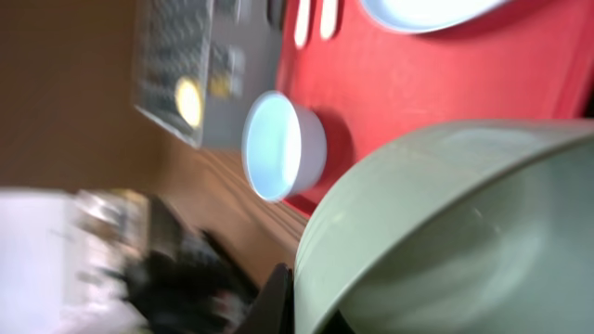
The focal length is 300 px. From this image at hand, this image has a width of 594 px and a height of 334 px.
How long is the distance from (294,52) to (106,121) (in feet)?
2.328

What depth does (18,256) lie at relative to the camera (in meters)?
1.722

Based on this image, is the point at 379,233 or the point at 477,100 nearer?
the point at 379,233

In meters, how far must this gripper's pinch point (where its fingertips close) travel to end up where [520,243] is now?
0.089

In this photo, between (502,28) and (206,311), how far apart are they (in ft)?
1.573

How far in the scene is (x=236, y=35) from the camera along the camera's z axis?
0.374 m

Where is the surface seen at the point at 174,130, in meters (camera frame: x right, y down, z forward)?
(-0.184, -0.055, 0.461)

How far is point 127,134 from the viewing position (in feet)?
2.885

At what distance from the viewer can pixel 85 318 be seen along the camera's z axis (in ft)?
1.255

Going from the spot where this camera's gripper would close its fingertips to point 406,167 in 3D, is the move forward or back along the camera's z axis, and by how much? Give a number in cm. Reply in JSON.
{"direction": "back", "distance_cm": 2.1}

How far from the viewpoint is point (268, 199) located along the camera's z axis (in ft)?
1.090

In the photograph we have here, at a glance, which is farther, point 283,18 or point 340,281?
point 283,18

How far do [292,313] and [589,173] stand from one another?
0.327 feet

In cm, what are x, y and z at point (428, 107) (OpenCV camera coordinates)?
(10.5, -4.6, 23.5)

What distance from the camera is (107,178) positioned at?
876mm

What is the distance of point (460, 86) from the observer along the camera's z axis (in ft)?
0.707

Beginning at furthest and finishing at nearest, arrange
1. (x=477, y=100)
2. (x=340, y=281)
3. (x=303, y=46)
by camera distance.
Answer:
(x=303, y=46)
(x=477, y=100)
(x=340, y=281)

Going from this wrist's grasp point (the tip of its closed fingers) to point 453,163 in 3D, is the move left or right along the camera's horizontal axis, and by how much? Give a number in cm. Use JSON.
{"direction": "right", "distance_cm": 3.4}

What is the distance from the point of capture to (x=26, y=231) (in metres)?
1.722

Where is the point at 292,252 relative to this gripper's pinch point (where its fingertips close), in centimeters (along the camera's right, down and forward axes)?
(-0.1, 7.5, 28.5)

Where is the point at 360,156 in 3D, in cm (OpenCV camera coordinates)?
(6.4, -0.9, 29.0)

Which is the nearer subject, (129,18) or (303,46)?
(303,46)

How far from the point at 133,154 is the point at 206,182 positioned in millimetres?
413

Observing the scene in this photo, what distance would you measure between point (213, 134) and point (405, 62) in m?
0.245

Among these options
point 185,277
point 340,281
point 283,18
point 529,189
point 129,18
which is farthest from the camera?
point 129,18

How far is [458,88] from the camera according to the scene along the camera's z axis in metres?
0.217
